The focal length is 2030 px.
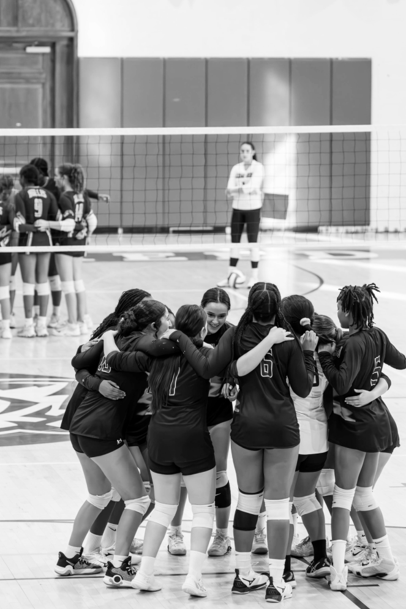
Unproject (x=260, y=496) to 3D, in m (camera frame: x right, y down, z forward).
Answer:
(0.26, 0.85, 8.99)

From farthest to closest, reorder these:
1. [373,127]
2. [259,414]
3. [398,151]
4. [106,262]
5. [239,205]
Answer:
[398,151]
[106,262]
[239,205]
[373,127]
[259,414]

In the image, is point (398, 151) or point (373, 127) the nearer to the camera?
point (373, 127)

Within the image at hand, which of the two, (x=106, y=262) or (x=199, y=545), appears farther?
(x=106, y=262)

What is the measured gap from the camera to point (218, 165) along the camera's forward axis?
37.2m

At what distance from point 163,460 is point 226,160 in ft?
94.0

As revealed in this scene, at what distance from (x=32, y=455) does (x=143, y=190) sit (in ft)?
77.6

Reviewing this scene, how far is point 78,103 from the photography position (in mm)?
36735

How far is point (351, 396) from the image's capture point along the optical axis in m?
9.20

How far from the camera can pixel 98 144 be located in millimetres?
36731

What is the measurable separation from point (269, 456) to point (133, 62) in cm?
2818

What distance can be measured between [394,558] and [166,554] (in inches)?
50.1

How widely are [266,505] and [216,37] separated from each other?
28.6m

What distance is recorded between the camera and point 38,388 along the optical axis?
16.6 meters

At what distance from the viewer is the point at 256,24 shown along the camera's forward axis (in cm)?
3702

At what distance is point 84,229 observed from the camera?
20.2 m

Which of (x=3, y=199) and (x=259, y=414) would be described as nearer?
(x=259, y=414)

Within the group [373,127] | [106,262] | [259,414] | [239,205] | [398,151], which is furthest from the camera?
[398,151]

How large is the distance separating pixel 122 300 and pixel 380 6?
93.7 ft

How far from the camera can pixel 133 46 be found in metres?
36.6

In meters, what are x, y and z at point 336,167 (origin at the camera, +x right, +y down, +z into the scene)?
(2.50, -2.57, 38.10)

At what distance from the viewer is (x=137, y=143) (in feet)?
121

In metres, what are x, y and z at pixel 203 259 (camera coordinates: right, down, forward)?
(0.00, -0.74, 33.23)
